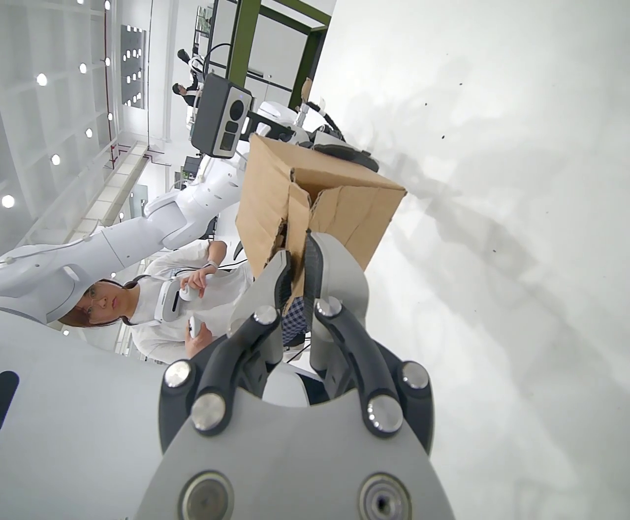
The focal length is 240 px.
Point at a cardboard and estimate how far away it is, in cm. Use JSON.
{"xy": [296, 190], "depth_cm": 12.8}
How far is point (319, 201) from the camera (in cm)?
13.7
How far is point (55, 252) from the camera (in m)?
0.395
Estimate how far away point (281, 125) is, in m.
0.291
